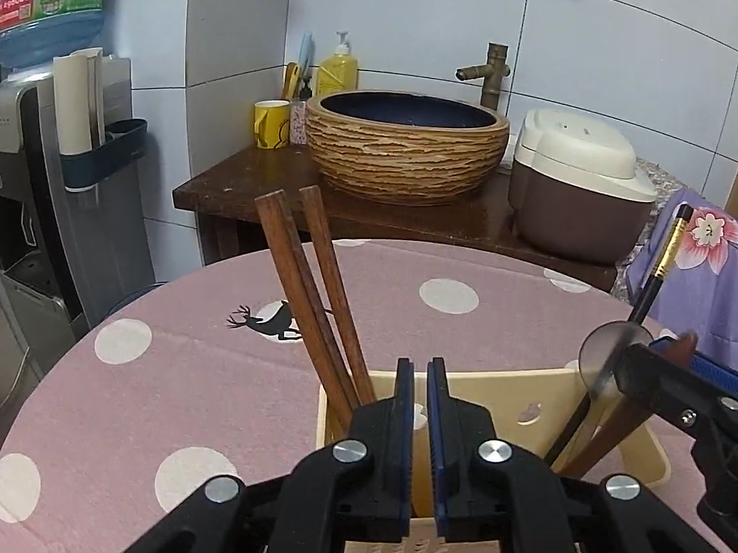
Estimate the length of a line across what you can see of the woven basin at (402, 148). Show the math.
True size: about 33.2 cm
Opposite edges: (307, 141), (502, 155)
Size in pixels = sqrt((502 - 307)^2 + (155 - 141)^2) = 196 px
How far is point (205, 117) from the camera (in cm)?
70.8
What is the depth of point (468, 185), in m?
0.682
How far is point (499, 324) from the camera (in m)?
0.453
